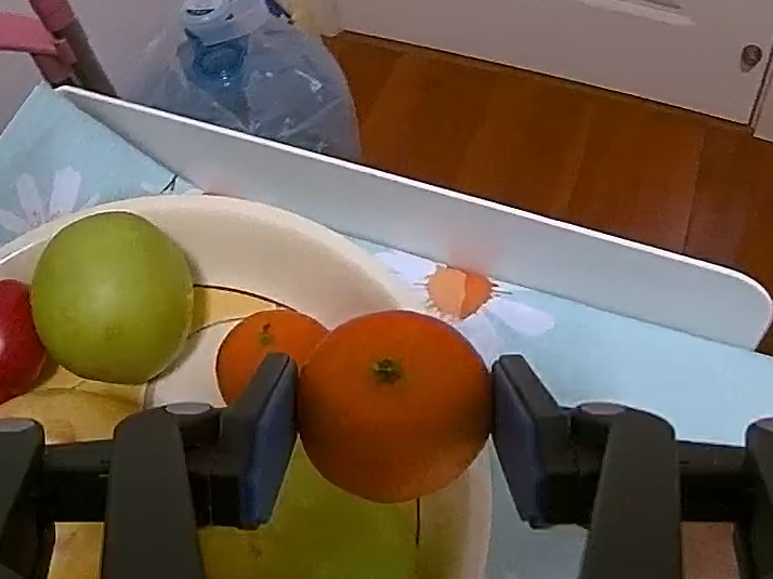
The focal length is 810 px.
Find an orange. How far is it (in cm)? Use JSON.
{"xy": [393, 406], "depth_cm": 12.0}
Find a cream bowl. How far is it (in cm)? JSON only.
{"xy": [314, 242], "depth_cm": 25.0}
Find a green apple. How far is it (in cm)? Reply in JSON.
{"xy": [112, 293], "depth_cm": 22.5}
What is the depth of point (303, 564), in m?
0.168
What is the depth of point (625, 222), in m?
1.208
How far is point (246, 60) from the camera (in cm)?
87.6
